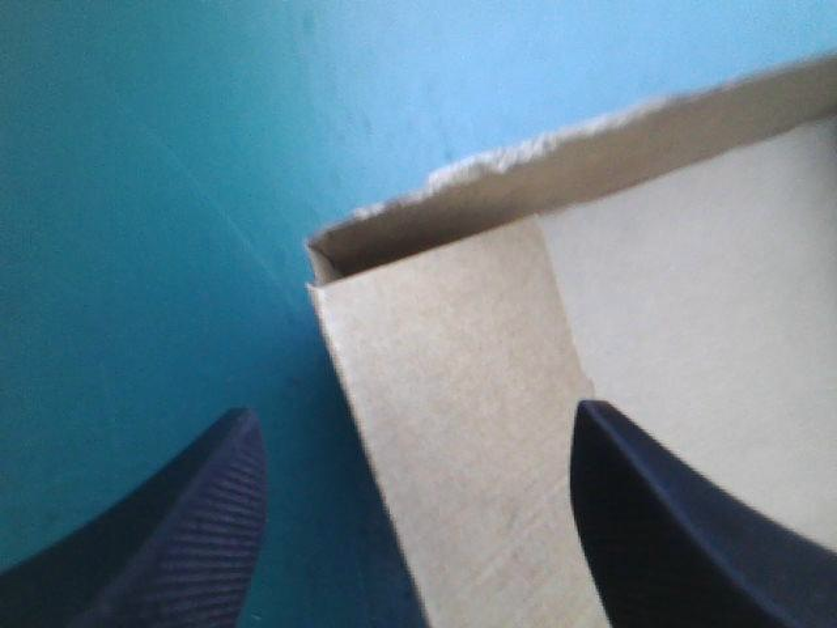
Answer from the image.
The lateral shift required before the jaws line up with the box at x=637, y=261 is 91 millimetres right.
Counting only the direction the gripper points, the box is ahead of the jaw tips by 149 millimetres.
